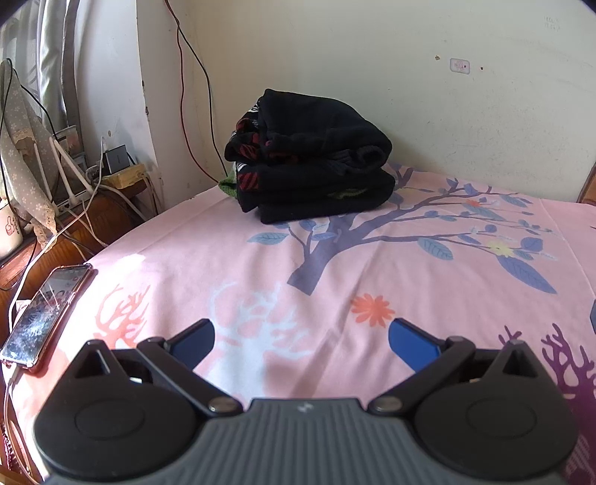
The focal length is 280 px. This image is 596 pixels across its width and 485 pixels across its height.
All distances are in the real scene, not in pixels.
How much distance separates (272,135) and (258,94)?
32.2cm

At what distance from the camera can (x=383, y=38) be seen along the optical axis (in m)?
0.35

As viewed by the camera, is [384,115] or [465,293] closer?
[465,293]

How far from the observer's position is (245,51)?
513mm

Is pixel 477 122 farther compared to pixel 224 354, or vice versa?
pixel 477 122

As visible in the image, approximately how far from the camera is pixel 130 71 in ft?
1.78

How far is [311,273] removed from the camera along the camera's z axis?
22.8cm

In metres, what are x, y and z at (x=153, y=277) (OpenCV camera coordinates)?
(-0.148, 0.020, 0.242)

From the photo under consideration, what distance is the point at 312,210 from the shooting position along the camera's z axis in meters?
0.31

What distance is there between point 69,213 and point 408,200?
2.562 feet

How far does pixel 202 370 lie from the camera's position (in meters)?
0.15

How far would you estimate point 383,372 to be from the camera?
0.470 ft

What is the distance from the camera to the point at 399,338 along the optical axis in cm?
12.4

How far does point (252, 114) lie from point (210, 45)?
35.4cm

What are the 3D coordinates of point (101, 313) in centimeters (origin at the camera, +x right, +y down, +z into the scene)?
(-18.9, 5.2, 20.3)

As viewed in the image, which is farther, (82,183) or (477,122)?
(82,183)

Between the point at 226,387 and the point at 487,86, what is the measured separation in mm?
514
